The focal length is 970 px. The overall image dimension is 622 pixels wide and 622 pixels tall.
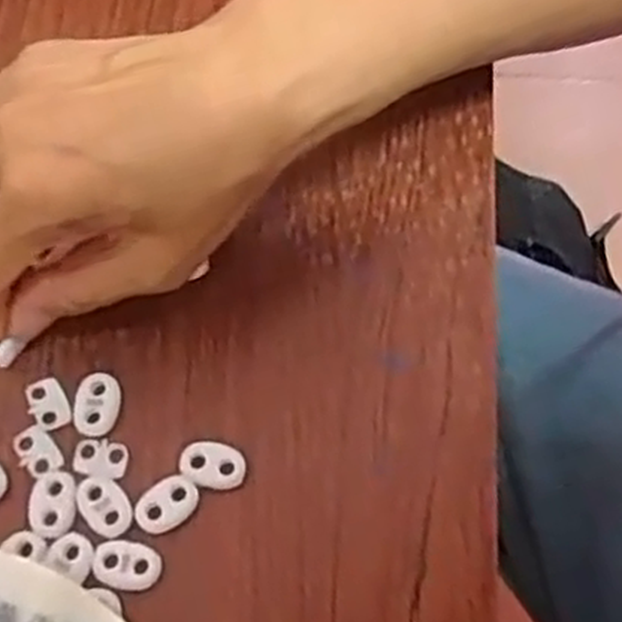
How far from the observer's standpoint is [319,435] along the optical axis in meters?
0.342

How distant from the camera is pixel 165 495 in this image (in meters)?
0.331

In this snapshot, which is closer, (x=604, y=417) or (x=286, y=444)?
(x=286, y=444)

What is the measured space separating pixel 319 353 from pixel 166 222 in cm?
8.4

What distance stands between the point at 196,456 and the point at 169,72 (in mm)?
129

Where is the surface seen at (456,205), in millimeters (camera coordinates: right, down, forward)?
(56, -41, 378)

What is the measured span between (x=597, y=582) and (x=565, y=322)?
0.420 feet

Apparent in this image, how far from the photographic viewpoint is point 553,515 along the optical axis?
0.479 m

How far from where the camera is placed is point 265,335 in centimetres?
35.6

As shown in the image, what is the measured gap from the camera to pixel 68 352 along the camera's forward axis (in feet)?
1.162

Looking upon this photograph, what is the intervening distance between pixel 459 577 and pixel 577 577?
0.545ft

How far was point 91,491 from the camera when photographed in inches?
13.04

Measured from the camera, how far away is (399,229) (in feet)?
1.227

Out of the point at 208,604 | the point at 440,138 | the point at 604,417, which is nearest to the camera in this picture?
the point at 208,604

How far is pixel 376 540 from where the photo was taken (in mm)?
328

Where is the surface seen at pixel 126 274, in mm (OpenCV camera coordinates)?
(-60, -12, 317)

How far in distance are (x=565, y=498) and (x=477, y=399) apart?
14.9 centimetres

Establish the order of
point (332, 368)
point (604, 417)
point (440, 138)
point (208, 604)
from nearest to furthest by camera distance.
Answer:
1. point (208, 604)
2. point (332, 368)
3. point (440, 138)
4. point (604, 417)

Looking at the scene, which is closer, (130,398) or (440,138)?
(130,398)

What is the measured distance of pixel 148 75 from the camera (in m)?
0.298

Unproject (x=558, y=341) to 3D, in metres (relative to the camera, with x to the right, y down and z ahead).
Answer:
(0.125, 0.015, 0.490)

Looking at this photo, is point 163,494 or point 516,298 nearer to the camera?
point 163,494

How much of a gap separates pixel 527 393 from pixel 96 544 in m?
0.243
